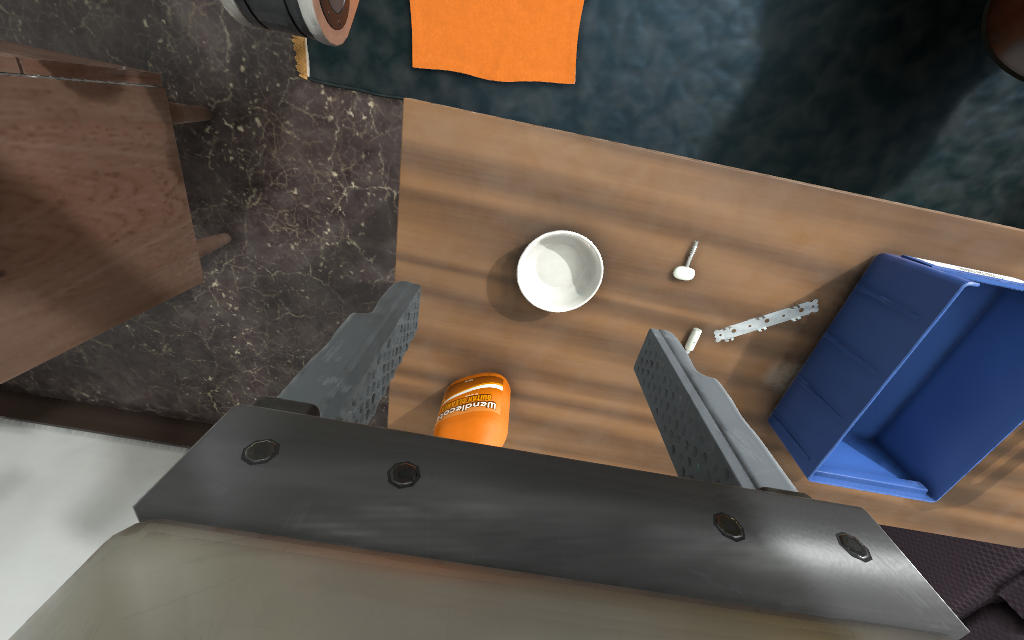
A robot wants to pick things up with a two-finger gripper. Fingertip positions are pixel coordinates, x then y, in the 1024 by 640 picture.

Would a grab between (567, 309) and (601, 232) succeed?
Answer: Yes

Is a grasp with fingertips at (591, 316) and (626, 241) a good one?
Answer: No

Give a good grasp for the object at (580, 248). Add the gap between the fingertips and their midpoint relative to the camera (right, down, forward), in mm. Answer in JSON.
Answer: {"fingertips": [[515, 246], [604, 254]], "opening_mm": 90, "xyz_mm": [48, -70, 390]}

